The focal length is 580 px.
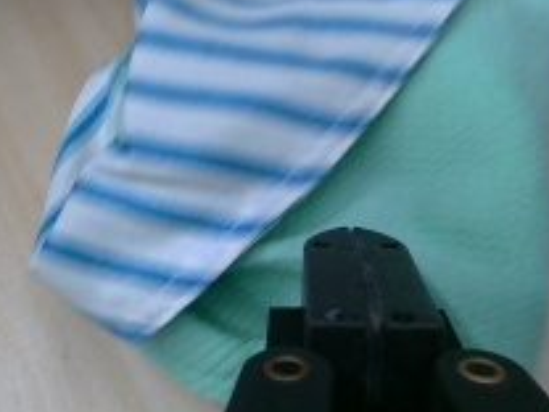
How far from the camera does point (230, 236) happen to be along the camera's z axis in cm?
13.4

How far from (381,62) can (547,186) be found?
5.6 centimetres

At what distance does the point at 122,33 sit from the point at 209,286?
0.108 m

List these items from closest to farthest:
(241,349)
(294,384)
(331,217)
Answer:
1. (294,384)
2. (241,349)
3. (331,217)

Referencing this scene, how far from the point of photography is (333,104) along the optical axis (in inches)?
6.14

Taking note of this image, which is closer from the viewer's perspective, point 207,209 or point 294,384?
point 294,384

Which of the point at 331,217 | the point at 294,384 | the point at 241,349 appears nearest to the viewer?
the point at 294,384

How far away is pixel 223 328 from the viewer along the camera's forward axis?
0.126m

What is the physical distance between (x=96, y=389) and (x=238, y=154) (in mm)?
67

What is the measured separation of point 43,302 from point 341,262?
0.308ft

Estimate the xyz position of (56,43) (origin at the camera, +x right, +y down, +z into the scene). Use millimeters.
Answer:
(-73, -54, 198)

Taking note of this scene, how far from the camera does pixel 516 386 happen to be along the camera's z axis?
0.062 m

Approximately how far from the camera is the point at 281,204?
0.145 metres

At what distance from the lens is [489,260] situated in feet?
0.397

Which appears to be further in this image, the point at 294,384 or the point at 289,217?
the point at 289,217

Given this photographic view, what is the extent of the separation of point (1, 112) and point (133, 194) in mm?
70

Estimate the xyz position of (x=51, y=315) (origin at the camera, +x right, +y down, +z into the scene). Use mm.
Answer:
(-57, 28, 146)

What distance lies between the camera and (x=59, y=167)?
16.1 cm

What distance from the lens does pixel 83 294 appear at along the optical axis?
13.8cm

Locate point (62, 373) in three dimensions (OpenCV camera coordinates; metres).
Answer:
(-0.051, 0.041, 0.138)

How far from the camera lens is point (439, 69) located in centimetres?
16.4

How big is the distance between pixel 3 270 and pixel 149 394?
55mm

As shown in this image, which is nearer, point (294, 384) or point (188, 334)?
point (294, 384)
